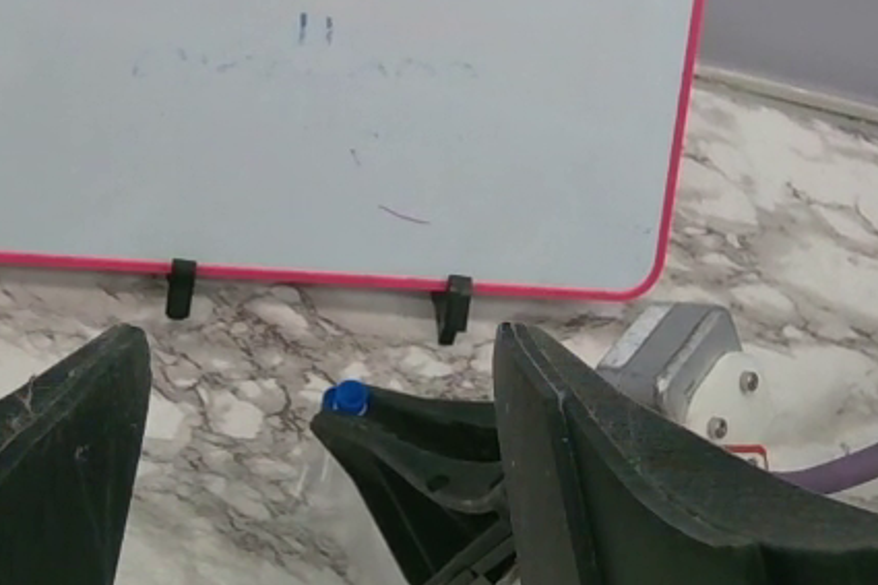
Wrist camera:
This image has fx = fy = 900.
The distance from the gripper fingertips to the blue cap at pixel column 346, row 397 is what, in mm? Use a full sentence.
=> Right now, the blue cap at pixel column 346, row 397 is 221 millimetres from the gripper tips.
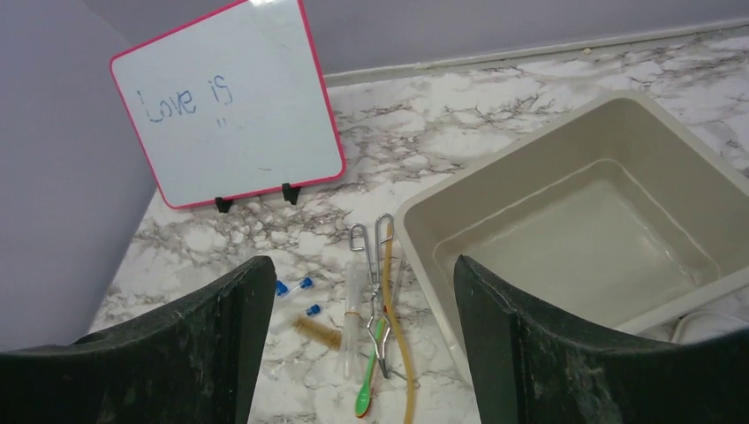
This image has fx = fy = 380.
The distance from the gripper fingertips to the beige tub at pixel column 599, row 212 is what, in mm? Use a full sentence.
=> Right now, the beige tub at pixel column 599, row 212 is 442 millimetres from the gripper tips.
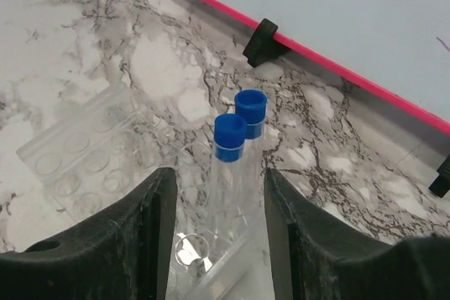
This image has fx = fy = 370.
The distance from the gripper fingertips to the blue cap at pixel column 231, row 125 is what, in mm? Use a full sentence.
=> Right now, the blue cap at pixel column 231, row 125 is 24 millimetres from the gripper tips.
